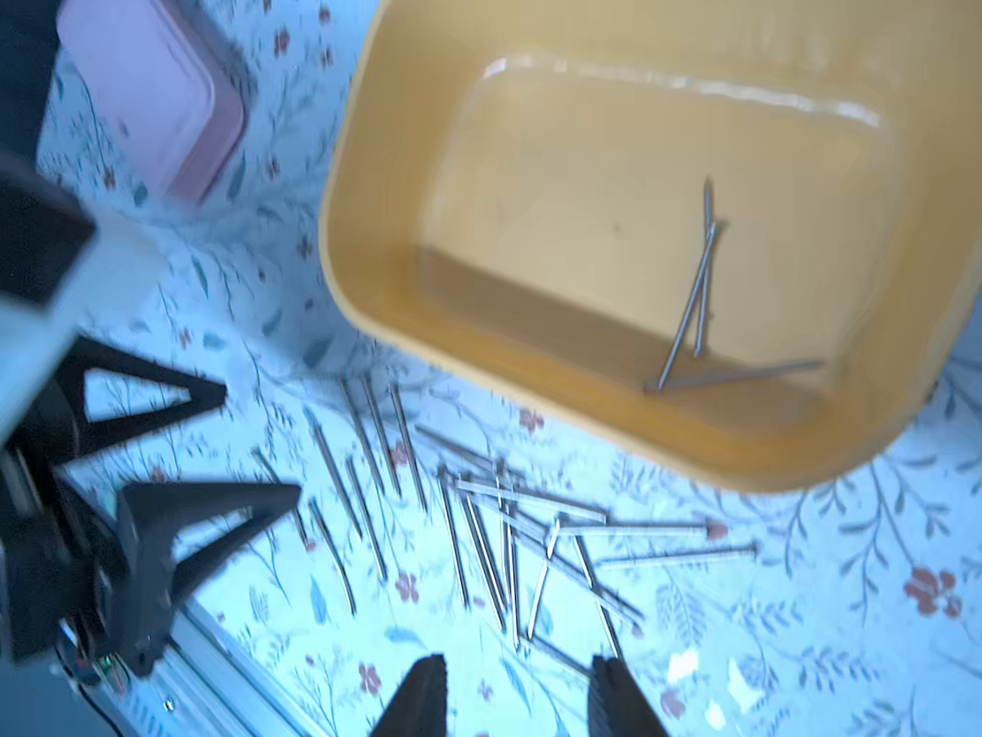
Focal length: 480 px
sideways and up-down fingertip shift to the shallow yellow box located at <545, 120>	0.9 centimeters right; 10.2 centimeters up
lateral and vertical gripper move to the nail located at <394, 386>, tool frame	8.1 centimeters left; 3.1 centimeters down
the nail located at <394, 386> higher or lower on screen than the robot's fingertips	higher
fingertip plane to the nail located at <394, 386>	20.2 centimeters
